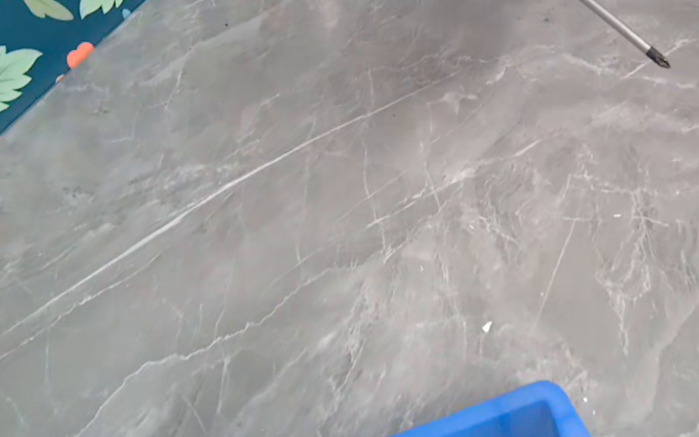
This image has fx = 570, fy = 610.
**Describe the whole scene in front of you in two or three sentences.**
A grey, marble-look surface with pale veins fills most of the view. A metal shaft with a dark cross-shaped tip enters at the top right, and part of a blue container shows at the bottom. A dark teal material with a leafy print covers the top left corner.

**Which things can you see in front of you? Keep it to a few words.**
Marbled surface, screwdriver tip, blue container, patterned material

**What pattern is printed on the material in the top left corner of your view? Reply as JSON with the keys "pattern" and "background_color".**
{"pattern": "leaves and plant shapes", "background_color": "dark teal"}

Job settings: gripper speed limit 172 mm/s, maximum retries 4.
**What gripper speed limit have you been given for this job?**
The gripper speed limit is 172 mm/s.

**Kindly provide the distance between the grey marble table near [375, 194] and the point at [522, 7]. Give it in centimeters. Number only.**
21.3

